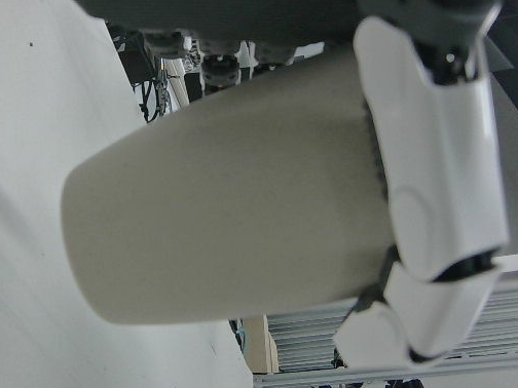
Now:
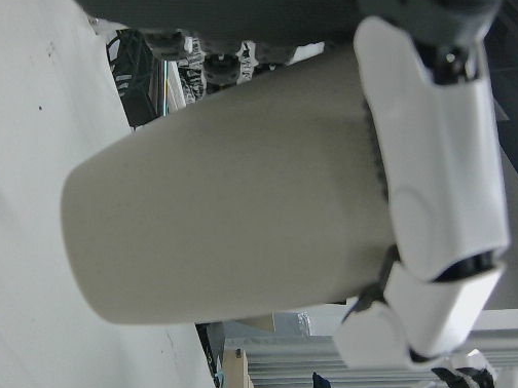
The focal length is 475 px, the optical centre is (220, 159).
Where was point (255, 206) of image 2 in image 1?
moved
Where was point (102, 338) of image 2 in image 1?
hidden
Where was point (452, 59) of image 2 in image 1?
on the gripper
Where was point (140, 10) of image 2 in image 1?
on the gripper
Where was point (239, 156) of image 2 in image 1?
moved
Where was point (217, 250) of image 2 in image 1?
moved
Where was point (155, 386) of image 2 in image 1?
[178, 335]
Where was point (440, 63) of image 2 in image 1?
on the gripper
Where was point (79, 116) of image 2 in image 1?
[74, 59]
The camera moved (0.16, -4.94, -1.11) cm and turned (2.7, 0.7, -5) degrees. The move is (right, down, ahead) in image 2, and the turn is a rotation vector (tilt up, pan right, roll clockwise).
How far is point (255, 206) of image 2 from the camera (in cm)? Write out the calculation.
In image 1: it moved, so can't triangulate
Depth by eye ≈ 10.9 cm
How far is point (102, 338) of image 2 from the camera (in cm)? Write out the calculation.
In image 1: hidden, so can't triangulate
Depth by eye ≈ 53.4 cm
